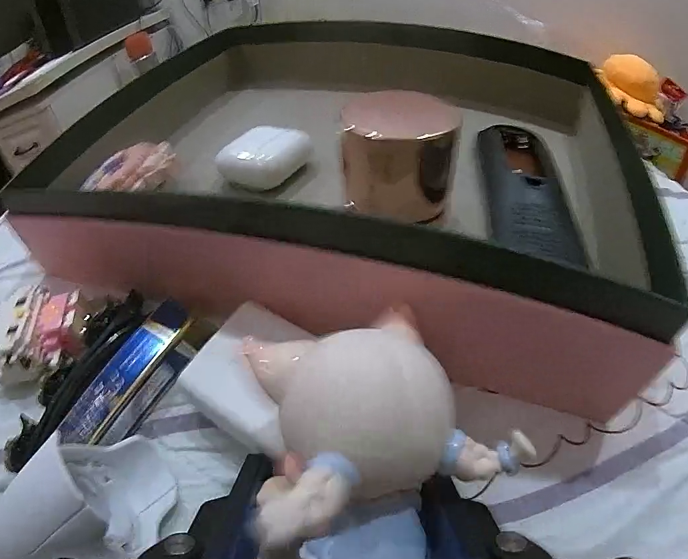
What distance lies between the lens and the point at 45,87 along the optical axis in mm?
712

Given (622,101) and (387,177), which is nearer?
(387,177)

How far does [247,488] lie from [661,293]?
0.130 metres

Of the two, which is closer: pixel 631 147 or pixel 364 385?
pixel 364 385

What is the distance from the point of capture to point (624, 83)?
2.276ft

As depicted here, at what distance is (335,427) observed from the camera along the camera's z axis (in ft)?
0.275

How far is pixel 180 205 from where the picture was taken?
0.389ft

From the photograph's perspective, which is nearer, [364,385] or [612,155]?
[364,385]

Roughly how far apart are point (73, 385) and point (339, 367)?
0.111m

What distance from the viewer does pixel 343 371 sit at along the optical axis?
0.088 metres

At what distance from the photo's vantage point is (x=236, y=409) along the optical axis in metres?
0.111

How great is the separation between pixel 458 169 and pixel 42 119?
1.015 meters

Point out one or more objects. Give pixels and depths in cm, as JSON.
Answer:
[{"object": "white tube", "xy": [36, 507], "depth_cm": 6.4}, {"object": "doll", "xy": [363, 413], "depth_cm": 8.3}, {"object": "pink box", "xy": [349, 293], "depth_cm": 12.0}, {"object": "dark remote", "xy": [533, 207], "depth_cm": 16.8}]

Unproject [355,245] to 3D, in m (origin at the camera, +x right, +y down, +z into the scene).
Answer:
(0.003, -0.009, 0.107)

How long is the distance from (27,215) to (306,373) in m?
0.166

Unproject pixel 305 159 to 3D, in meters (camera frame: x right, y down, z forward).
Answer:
(-0.020, -0.064, 0.210)

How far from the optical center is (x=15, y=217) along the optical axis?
0.158 meters

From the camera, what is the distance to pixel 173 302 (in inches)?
5.86
